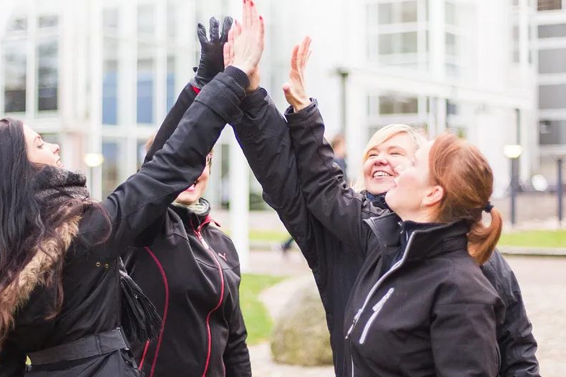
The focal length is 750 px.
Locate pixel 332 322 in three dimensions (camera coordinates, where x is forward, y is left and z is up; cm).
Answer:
(275, -18, -49)

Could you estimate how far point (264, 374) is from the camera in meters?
7.24

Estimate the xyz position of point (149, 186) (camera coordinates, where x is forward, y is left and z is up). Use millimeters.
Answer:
(2420, 434, 6)

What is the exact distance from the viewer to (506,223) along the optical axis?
2269 cm

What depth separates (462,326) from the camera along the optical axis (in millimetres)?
2149

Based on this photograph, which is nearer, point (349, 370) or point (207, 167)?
point (349, 370)

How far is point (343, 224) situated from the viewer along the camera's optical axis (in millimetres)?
2609

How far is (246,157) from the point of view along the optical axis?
2.78 meters

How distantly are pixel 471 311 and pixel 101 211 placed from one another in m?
1.17

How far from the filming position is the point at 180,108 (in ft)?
9.56

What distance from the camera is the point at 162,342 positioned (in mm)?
3021

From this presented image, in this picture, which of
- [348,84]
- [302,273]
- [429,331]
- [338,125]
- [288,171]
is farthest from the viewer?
[338,125]

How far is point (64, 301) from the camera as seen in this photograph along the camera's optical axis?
238cm

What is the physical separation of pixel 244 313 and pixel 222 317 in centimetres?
665

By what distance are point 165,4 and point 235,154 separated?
52.2 ft

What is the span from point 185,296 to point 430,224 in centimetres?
116

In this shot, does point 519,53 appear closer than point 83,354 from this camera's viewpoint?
No

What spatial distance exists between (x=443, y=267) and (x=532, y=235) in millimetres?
17276

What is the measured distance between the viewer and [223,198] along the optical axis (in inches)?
1107

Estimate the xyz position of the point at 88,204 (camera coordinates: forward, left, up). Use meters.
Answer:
(2.39, 0.63, -0.05)

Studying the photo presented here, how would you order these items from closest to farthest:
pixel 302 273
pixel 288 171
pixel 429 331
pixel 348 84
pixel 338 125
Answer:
pixel 429 331, pixel 288 171, pixel 302 273, pixel 348 84, pixel 338 125

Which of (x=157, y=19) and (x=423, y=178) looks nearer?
(x=423, y=178)

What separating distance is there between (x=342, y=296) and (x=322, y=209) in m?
0.34
